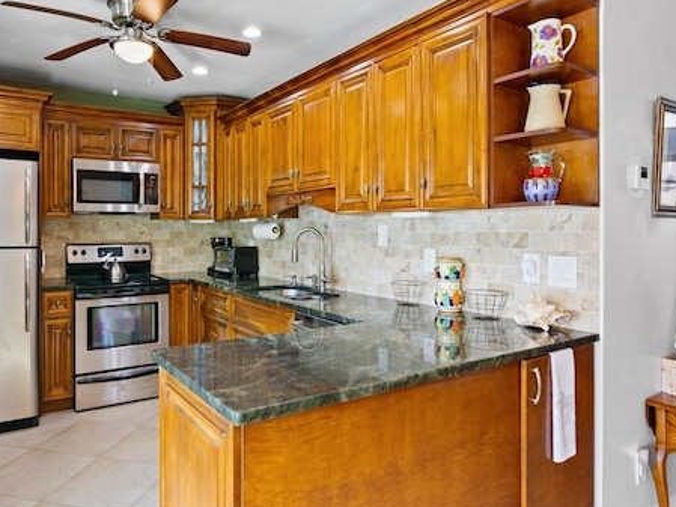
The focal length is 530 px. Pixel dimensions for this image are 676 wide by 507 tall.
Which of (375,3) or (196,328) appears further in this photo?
(196,328)

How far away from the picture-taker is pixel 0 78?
157 inches

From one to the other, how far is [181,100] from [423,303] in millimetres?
2889

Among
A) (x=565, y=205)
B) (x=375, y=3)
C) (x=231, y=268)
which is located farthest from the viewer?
(x=231, y=268)

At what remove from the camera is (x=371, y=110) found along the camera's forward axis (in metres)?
2.87

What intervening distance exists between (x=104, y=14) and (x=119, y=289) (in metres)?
2.10

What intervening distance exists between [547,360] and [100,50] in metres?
3.33

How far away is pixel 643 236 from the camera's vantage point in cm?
237

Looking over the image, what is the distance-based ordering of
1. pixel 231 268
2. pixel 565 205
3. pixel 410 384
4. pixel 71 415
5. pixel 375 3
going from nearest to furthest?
1. pixel 410 384
2. pixel 565 205
3. pixel 375 3
4. pixel 71 415
5. pixel 231 268

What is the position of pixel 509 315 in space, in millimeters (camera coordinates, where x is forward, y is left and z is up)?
(2653, -817, -290)

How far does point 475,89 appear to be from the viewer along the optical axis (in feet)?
7.51

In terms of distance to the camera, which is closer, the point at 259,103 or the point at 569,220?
the point at 569,220

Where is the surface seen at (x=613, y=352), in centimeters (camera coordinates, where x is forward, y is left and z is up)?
(227, -110, -39)

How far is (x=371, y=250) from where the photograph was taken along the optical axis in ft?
11.6

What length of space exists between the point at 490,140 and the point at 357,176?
2.99 feet

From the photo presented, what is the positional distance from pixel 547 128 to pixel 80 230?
3.90m

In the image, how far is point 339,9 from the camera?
2966mm

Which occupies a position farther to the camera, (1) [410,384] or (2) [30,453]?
(2) [30,453]

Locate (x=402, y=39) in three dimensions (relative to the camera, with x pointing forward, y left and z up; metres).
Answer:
(2.61, -0.32, 1.08)

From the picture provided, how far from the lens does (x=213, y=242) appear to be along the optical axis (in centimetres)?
506

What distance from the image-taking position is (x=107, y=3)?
8.53ft

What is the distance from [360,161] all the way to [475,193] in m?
0.84

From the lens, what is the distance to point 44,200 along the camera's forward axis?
402cm
